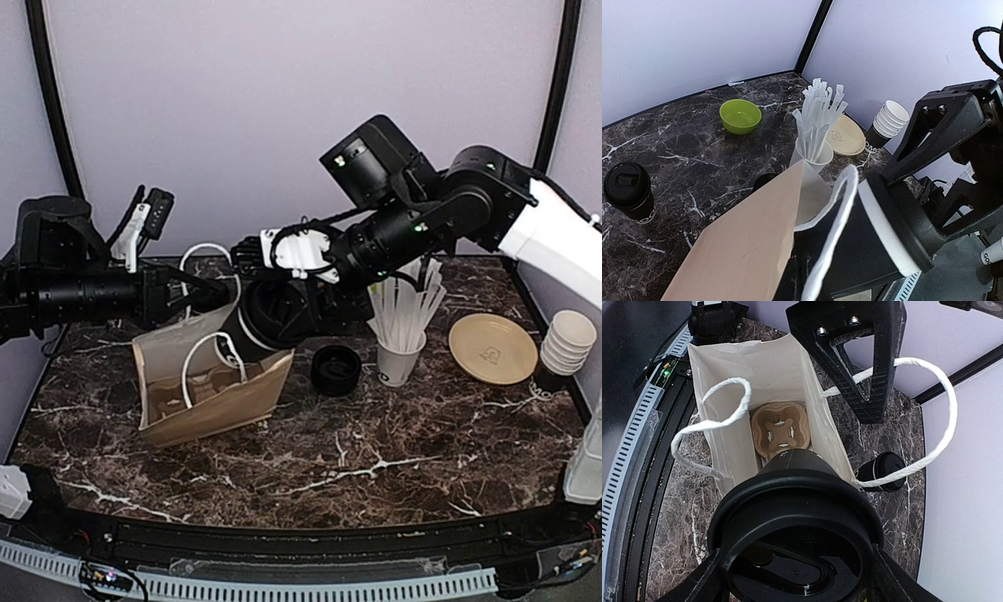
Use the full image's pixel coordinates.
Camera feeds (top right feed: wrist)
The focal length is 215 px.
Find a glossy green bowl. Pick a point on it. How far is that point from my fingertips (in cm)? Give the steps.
Where the fingertips would meet: at (802, 265), depth ≈ 9.2 cm
Glossy green bowl: at (740, 116), depth ≈ 58.9 cm
Ahead = object depth − fingertip depth = 58.9 − 9.2 = 49.7 cm
Right of the fingertips ≈ -16.4 cm
Down from the fingertips ≈ -15.3 cm
Distance = √(ahead² + right² + down²) = √(49.7² + (-16.4)² + (-15.3)²) = 54.5 cm
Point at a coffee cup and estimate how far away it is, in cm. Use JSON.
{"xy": [852, 257], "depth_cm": 11.8}
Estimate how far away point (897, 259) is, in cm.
10.5
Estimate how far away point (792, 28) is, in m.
0.74
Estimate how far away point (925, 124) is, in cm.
14.7
